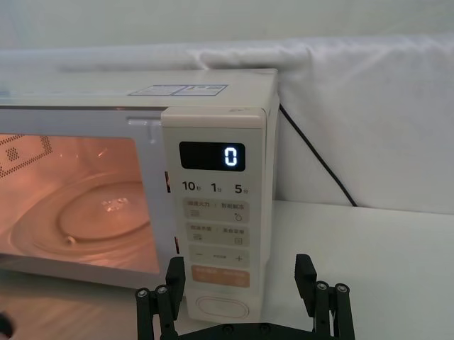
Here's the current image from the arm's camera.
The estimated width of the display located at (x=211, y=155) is 2.3 cm.
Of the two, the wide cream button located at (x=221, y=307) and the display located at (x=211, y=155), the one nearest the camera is the display.
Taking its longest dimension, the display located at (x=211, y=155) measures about 5.2 cm.
